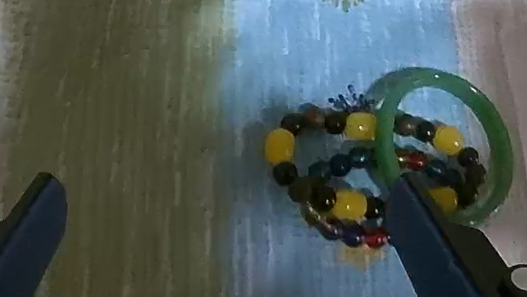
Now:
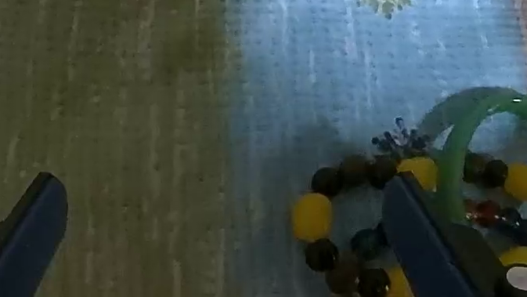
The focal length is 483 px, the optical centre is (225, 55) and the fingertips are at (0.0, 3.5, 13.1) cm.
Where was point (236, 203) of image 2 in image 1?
[224, 133]
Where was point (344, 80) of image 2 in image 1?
[310, 53]
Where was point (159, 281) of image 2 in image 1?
[164, 185]
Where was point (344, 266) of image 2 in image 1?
[300, 182]
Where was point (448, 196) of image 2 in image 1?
[383, 143]
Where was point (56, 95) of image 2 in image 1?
[97, 50]
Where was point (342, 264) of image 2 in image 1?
[299, 181]
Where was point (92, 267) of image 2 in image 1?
[115, 171]
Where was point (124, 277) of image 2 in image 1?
[139, 180]
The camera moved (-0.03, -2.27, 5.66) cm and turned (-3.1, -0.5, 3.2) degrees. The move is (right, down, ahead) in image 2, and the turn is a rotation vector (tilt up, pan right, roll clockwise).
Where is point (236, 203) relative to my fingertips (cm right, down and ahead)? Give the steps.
In image 1: (224, 133)
Lens distortion: small
Without the rotation = (224, 133) rotated by (3.1, 0.5, -3.2) degrees = (232, 106)
Parallax in y = 106 - 203 = -97 px
Pixels from centre = 106 - 55 = 51 px
Depth = (focal length * move down - pixels from centre * move ahead) / parallax = (483 * (-2.27) - 51 * 5.66) / (-97) = (-1096.41 - 288.66) / (-97) = -1385.07 / (-97) = 14.3 cm
Right of the camera = (x - centre x) * depth / focal length = (236 - 225) * 14.3 / 483 = 0.3 cm
Down from the camera = (y - centre y) * depth / focal length = (203 - 55) * 14.3 / 483 = 4.4 cm
From the fingertips = (right, down, depth) - fingertips = (0.3, 4.4, 14.3) - (0.0, 3.5, 13.1) = (0.3, 0.9, 1.2) cm
Between the fingers? maybe
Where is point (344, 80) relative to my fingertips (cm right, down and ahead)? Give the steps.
In image 1: (310, 53)
Lens distortion: small
Without the rotation = (310, 53) rotated by (3.1, 0.5, -3.2) degrees = (314, 22)
Parallax in y = 22 - 80 = -58 px
Pixels from centre = 22 - 55 = -33 px
Depth = (focal length * move down - pixels from centre * move ahead) / parallax = (483 * (-2.27) - (-33) * 5.66) / (-58) = (-1096.41 - (-186.78)) / (-58) = -909.63 / (-58) = 15.7 cm
Right of the camera = (x - centre x) * depth / focal length = (344 - 225) * 15.7 / 483 = 3.9 cm
Down from the camera = (y - centre y) * depth / focal length = (80 - 55) * 15.7 / 483 = 0.8 cm
From the fingertips = (right, down, depth) - fingertips = (3.9, 0.8, 15.7) - (0.0, 3.5, 13.1) = (3.9, -2.7, 2.6) cm
Between the fingers? no
